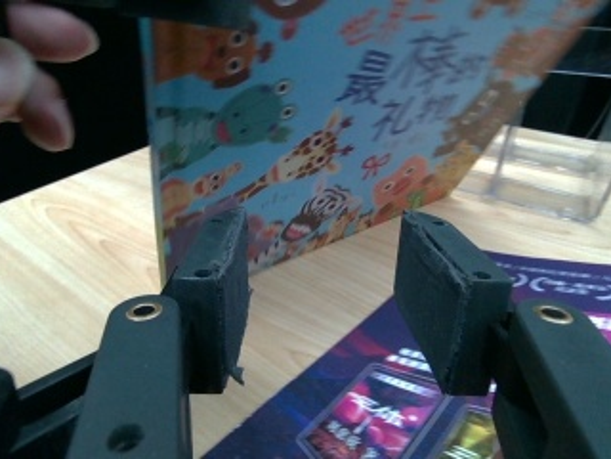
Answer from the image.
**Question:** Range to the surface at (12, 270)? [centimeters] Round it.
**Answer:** Approximately 29 centimeters.

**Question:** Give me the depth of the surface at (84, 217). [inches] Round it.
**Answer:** Approximately 14 inches.

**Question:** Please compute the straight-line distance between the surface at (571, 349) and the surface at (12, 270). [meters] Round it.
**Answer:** Approximately 0.34 meters.

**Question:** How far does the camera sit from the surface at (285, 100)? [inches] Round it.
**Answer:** Approximately 7 inches.

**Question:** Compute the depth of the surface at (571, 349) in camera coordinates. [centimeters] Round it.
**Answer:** Approximately 6 centimeters.

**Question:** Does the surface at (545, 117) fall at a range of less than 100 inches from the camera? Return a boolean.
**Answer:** True

